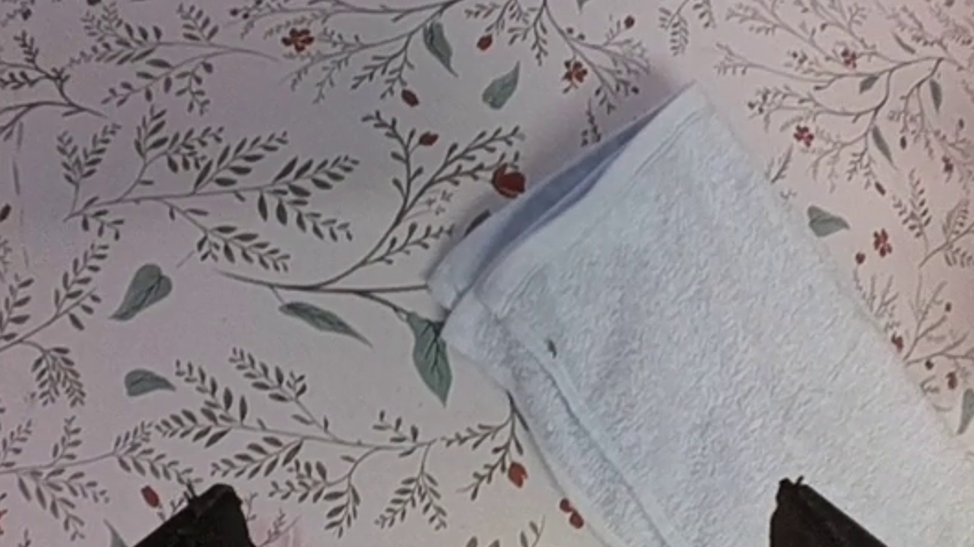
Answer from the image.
If this image were split down the middle into two tiles, which tile would lack the part of the light blue terry towel near (687, 358), right or left? Answer: Left.
Nudging the light blue terry towel near (687, 358) so it sits further from the image's vertical centre line means moving it which way, right or left? Answer: Right.
